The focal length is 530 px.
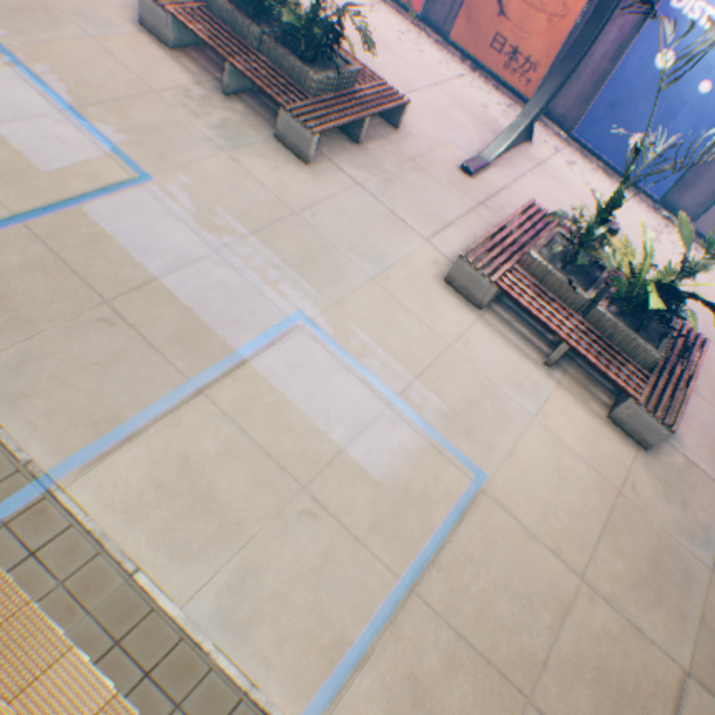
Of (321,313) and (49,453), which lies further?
(321,313)

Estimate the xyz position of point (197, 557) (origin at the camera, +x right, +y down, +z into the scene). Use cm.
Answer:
(-140, 179, 499)

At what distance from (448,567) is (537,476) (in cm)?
181

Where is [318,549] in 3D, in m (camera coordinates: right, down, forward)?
(-0.35, 1.88, 5.31)

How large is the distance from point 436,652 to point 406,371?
3.23 meters

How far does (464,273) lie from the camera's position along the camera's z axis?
7.80m

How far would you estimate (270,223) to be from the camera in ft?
25.4

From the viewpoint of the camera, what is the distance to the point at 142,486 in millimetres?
5218

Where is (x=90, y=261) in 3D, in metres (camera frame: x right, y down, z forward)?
(-2.99, -1.10, 6.49)

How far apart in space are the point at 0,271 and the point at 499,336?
20.1 ft

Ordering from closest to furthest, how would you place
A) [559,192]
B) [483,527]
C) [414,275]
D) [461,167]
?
[483,527] → [414,275] → [461,167] → [559,192]

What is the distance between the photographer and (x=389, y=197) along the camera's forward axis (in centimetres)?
896

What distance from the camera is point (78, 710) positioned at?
13.8 feet

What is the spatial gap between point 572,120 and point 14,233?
451 inches

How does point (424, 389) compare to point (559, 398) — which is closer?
point (424, 389)

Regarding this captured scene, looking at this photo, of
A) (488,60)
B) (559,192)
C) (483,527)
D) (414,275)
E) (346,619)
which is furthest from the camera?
(488,60)

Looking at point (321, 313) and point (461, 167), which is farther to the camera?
point (461, 167)

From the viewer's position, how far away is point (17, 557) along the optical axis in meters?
4.68

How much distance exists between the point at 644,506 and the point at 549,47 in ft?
33.7

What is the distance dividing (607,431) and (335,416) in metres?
4.05

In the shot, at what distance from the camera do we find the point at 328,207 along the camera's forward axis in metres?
8.32

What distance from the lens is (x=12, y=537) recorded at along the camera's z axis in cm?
475

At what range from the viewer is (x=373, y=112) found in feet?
30.0
